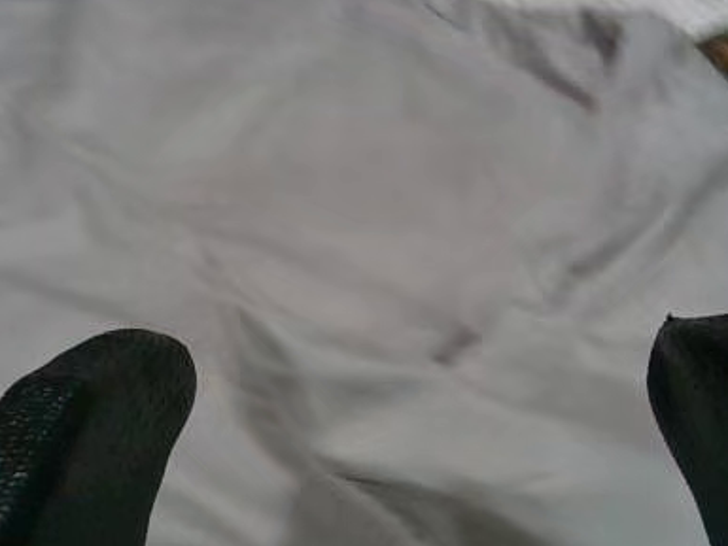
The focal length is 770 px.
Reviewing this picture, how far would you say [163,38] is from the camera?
1.972 feet

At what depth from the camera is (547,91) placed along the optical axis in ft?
1.460

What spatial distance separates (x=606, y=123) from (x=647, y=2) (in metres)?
0.268

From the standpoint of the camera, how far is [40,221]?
0.412 metres

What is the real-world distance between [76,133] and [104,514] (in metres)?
0.462

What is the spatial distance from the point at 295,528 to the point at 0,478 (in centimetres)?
19.2

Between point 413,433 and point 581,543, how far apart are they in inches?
1.72

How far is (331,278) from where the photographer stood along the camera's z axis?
13.30 inches

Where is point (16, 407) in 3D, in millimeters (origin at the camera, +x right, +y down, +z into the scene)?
(-34, 13, 74)

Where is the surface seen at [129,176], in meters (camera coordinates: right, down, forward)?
(-0.136, -0.056, 0.443)

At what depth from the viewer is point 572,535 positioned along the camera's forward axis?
0.165 m

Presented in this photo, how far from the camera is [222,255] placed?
0.365 metres

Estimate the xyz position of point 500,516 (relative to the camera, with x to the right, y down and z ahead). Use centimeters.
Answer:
(3.0, 5.4, 16.6)

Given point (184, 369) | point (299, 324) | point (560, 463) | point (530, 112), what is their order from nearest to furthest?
point (184, 369) → point (560, 463) → point (299, 324) → point (530, 112)

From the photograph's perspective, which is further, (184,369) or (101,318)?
(101,318)

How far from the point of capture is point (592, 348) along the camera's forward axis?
9.17 inches

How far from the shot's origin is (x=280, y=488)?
256 mm

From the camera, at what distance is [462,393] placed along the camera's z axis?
18.4cm

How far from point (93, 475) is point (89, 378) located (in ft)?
0.035

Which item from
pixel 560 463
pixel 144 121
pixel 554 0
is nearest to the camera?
pixel 560 463

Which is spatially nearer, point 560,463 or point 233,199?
point 560,463

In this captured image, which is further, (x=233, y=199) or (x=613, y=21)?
(x=613, y=21)

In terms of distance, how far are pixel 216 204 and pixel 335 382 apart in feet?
0.789
